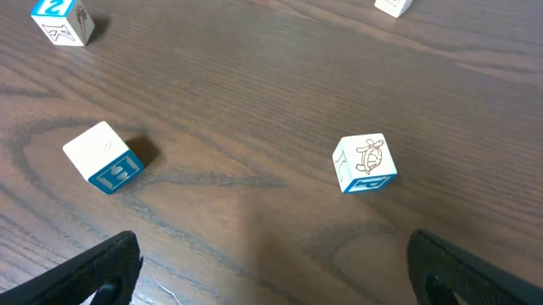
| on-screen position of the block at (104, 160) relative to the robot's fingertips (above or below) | above |
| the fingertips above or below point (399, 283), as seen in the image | above |
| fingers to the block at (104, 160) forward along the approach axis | 8 cm |
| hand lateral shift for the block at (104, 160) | left 10 cm |
